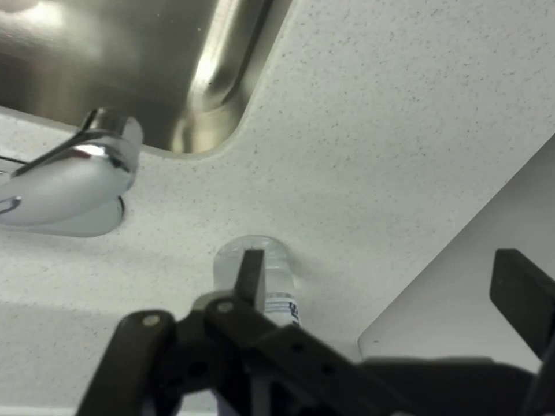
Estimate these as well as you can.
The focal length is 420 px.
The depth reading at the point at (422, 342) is 531 millimeters.
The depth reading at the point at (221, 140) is 335 millimeters.
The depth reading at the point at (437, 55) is 292 millimeters.
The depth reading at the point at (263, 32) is 372 millimeters.
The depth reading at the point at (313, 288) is 469 millimeters.
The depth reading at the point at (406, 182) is 376 millimeters.
